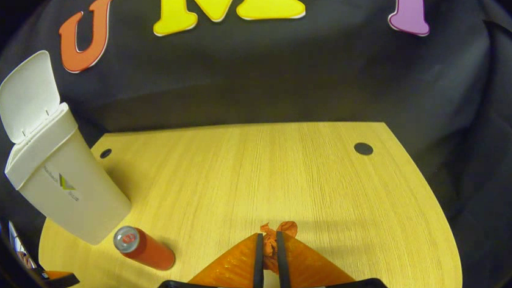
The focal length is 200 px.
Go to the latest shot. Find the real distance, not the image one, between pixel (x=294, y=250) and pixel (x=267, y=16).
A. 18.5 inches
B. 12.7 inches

A

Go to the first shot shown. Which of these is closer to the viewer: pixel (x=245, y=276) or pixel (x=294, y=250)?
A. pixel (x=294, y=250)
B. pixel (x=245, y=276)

B

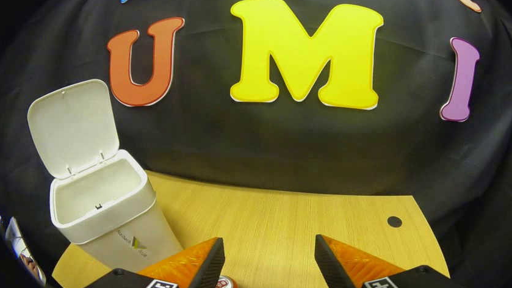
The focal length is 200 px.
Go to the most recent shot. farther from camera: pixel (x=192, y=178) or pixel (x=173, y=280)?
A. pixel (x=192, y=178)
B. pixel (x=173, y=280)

A

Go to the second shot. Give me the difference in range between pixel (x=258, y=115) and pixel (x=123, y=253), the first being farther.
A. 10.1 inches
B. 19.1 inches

A

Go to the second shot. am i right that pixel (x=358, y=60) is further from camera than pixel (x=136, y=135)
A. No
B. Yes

A

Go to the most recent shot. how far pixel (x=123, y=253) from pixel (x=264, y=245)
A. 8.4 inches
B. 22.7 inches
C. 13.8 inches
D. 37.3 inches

C

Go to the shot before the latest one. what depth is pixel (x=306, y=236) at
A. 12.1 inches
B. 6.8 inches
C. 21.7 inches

A

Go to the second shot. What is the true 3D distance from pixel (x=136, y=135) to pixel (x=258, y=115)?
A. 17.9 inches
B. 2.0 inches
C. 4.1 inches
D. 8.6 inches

A

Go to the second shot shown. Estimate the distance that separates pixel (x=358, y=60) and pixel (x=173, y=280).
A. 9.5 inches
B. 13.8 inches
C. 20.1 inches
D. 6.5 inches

C

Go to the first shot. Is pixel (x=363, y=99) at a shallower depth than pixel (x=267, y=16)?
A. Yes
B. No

B

